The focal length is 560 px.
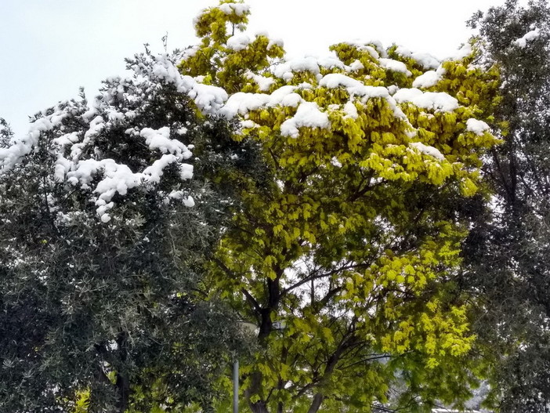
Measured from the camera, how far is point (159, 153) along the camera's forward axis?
24.1ft

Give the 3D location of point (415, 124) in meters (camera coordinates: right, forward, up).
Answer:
(2.33, 9.20, 1.35)

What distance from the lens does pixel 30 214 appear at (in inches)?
268

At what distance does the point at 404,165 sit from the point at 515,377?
4209 mm

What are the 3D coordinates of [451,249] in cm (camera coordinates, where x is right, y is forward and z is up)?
(310, 973, -76)

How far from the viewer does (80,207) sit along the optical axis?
677 cm

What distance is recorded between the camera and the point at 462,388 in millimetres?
12047

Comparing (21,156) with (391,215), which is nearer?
(21,156)

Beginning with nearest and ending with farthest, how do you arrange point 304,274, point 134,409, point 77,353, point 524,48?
point 77,353, point 134,409, point 524,48, point 304,274

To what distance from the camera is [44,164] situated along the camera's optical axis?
679 centimetres

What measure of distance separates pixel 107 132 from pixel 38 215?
1595mm

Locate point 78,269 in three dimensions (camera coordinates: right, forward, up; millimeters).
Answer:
(-2218, 6277, -708)

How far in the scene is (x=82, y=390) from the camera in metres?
7.04

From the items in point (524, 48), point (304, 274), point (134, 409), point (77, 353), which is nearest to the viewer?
point (77, 353)

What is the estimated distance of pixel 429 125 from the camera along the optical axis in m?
9.15

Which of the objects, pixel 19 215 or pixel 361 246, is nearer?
pixel 19 215

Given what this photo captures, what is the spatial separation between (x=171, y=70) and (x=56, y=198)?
247cm

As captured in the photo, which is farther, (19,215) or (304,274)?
(304,274)

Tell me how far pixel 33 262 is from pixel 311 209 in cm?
450

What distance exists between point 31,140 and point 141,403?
12.9 feet

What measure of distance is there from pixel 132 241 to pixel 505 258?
684 centimetres

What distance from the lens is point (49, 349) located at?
261 inches

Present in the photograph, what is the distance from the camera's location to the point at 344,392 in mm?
10984
